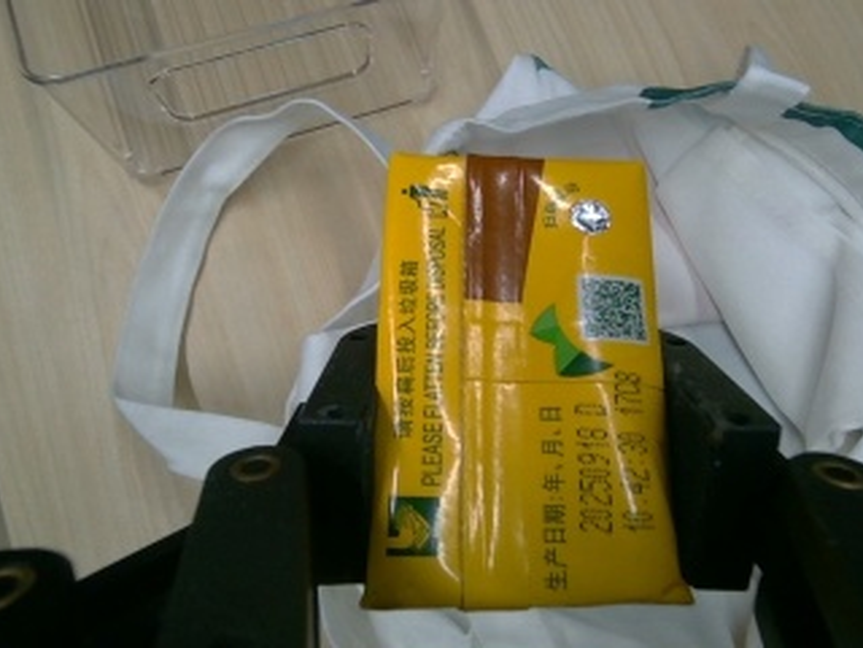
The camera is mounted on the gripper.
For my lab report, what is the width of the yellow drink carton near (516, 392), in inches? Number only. 1.6
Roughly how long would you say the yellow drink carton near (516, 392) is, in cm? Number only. 6.1
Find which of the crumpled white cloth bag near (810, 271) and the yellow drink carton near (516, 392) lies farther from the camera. crumpled white cloth bag
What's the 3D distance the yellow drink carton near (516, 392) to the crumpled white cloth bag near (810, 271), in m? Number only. 0.220
